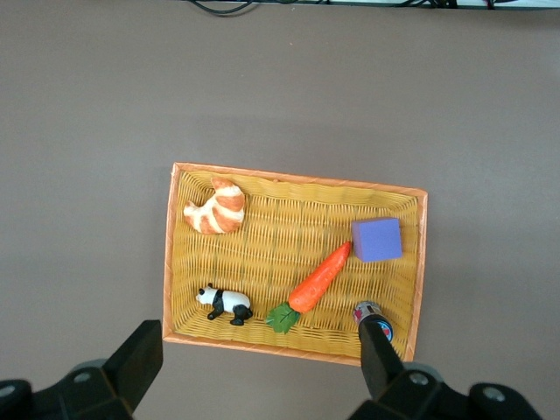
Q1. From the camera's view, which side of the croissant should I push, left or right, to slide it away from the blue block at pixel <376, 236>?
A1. right

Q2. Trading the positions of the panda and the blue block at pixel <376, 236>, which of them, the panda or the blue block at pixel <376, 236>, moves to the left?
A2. the blue block

